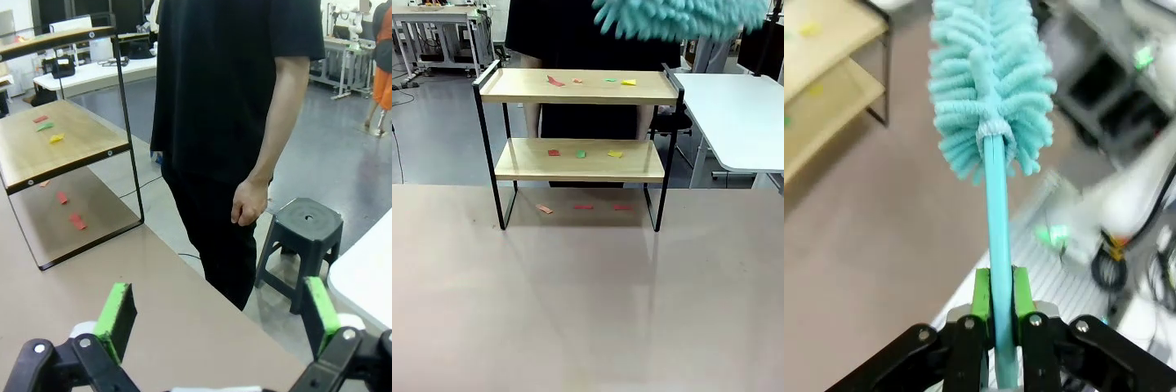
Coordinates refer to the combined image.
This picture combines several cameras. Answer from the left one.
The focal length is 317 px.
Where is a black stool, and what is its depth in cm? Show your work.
Pixel: (301, 228)
Opposite edges: (268, 230), (320, 266)
Span in the image = √((320 - 268)² + (266 - 230)²) = 63 px
True span ≈ 26.5 cm
Distance = focal length · true span / span in the image = 317 · 26.5 / 63 = 133.3 cm
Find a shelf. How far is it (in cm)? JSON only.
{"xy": [77, 148], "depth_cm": 48.4}
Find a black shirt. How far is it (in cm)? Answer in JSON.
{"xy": [227, 78], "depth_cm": 61.3}
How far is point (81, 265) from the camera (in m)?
0.49
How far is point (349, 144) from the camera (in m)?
2.88
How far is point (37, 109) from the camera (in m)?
0.72
